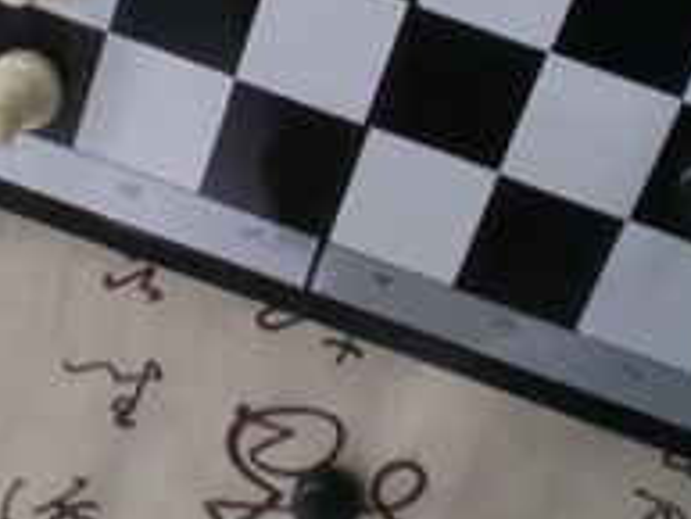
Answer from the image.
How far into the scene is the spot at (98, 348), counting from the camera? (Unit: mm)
305 mm.
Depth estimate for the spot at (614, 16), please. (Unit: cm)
25.3 cm.
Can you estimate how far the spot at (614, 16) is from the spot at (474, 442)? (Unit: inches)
Roughly 3.6 in.
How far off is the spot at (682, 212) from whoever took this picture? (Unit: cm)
That's 26.6 cm.
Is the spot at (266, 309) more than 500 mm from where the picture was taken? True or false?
False
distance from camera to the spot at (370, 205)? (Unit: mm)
Approximately 272 mm.
